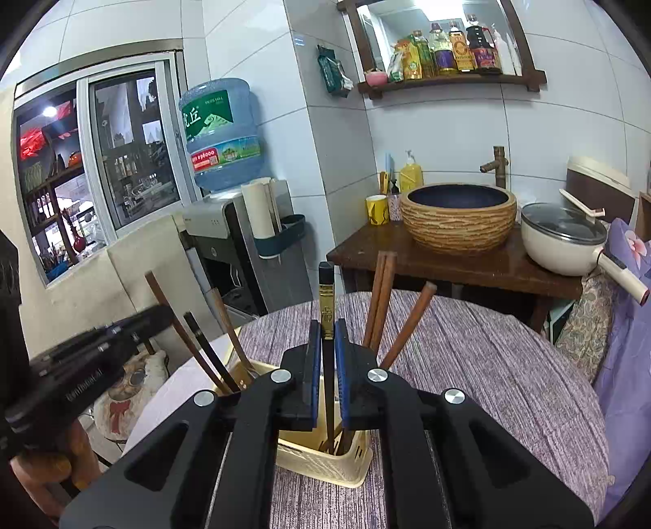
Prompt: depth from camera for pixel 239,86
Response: 63.5 cm

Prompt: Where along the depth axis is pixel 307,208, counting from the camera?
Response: 86.2 cm

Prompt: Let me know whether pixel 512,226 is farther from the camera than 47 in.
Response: No

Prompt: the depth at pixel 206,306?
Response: 99.1 cm

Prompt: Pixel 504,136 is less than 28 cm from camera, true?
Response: No

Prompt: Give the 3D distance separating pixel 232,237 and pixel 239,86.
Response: 51.0 cm

